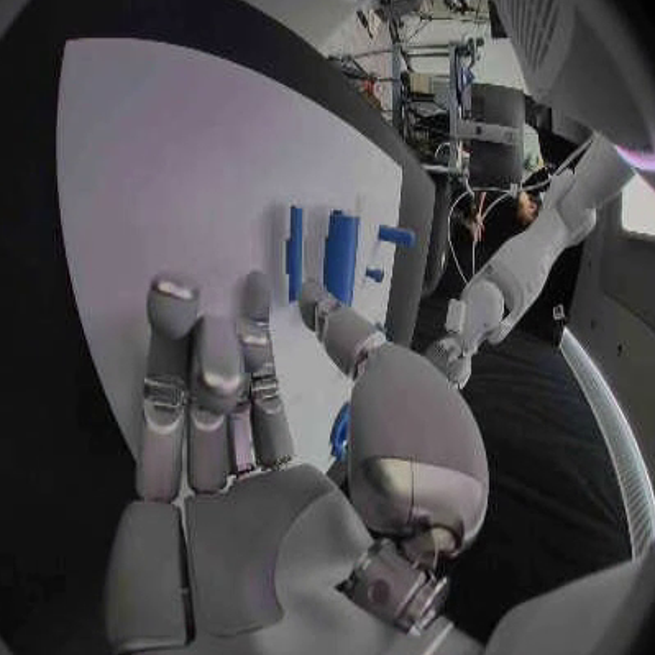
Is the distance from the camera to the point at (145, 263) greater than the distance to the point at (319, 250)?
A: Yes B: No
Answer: B
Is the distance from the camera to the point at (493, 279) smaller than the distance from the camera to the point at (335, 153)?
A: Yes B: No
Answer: B
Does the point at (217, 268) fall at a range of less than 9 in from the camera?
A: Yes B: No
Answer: A
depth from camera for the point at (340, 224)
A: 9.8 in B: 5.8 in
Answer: B
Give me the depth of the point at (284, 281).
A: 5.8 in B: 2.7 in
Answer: A
